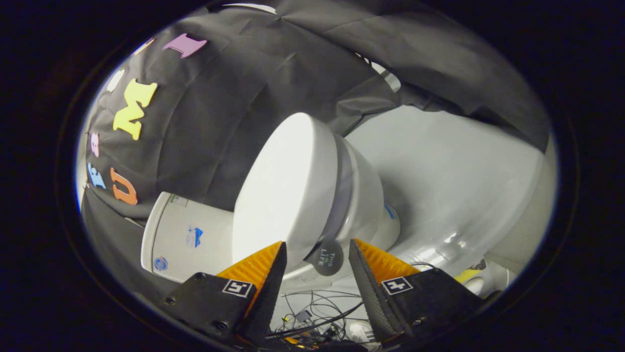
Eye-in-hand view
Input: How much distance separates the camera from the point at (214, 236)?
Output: approx. 40.8 cm
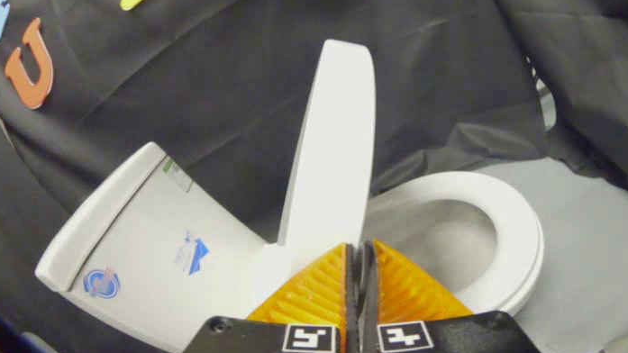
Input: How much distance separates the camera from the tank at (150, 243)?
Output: approx. 33.9 cm
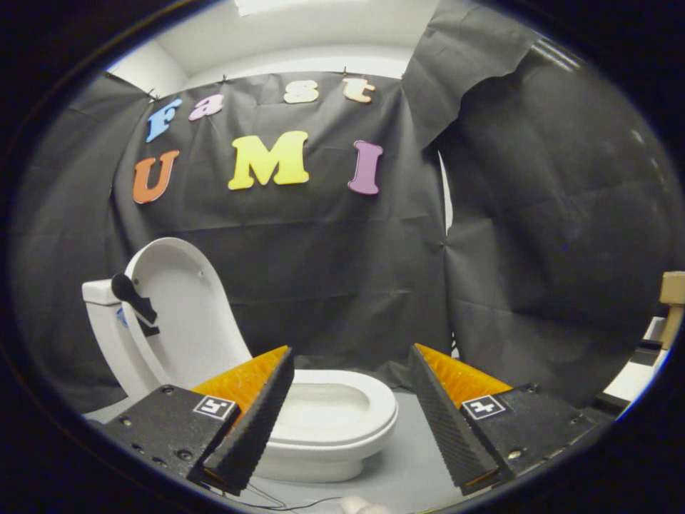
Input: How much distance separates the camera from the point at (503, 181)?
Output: approx. 56.2 cm
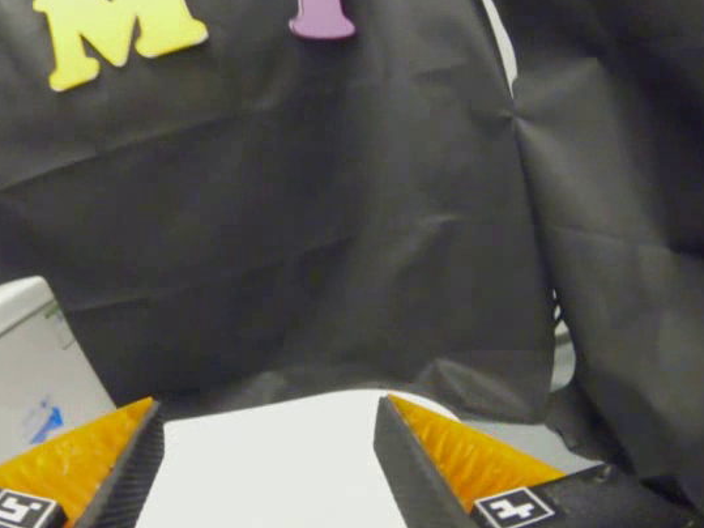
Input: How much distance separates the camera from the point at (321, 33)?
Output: approx. 82.1 cm
